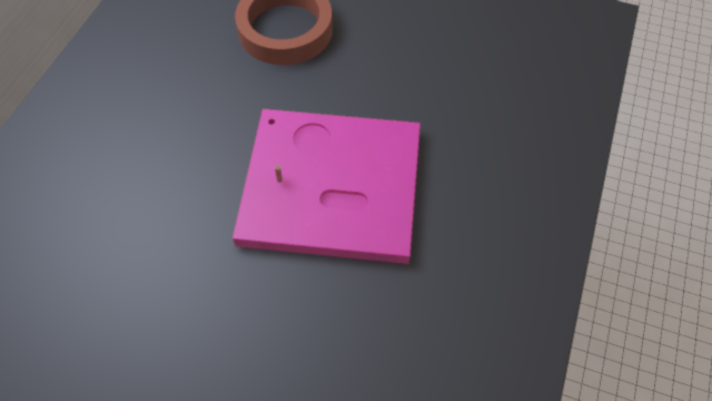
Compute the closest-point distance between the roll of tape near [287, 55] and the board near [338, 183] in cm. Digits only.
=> 7.1
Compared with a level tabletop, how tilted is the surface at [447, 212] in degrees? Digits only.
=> 0
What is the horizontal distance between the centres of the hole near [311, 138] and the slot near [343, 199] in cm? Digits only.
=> 7.5
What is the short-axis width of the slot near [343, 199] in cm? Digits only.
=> 1.9
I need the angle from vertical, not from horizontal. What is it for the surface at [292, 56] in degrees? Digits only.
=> 0
